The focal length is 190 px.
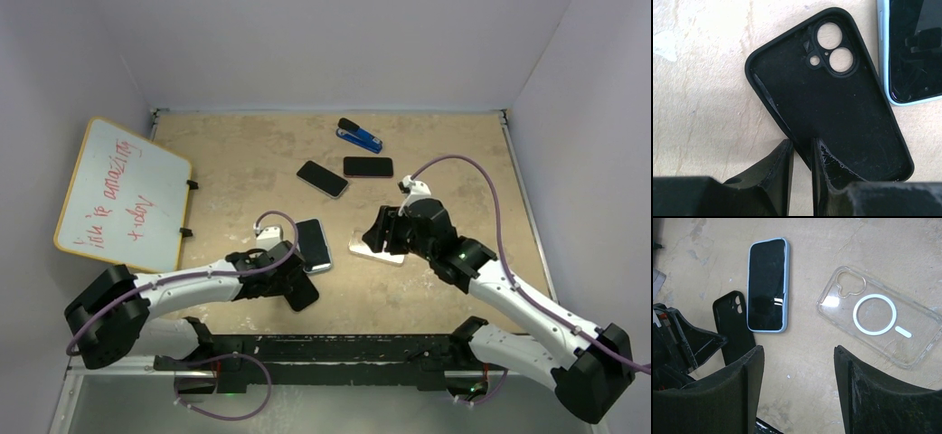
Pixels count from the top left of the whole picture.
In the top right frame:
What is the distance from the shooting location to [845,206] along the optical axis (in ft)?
0.108

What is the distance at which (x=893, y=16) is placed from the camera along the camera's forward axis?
115 millimetres

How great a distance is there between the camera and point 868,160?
0.158 meters

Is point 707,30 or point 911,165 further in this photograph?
point 911,165

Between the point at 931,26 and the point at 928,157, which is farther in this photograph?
the point at 928,157

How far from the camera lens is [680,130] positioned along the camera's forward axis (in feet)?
0.472

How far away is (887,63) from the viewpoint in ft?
0.409

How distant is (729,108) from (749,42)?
48 mm

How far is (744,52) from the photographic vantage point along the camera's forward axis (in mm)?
129

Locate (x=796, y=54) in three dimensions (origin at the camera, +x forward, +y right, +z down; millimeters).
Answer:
(130, -1, -36)

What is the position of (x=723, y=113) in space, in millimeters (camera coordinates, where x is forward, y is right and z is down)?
(142, -52, 4)

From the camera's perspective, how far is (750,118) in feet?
0.472

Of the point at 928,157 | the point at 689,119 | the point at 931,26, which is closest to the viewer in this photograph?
the point at 931,26

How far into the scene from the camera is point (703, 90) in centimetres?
13.5

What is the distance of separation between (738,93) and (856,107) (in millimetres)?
85

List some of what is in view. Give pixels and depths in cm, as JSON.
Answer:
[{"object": "black phone case", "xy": [831, 113], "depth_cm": 14.4}]

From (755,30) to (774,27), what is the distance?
0.038 ft
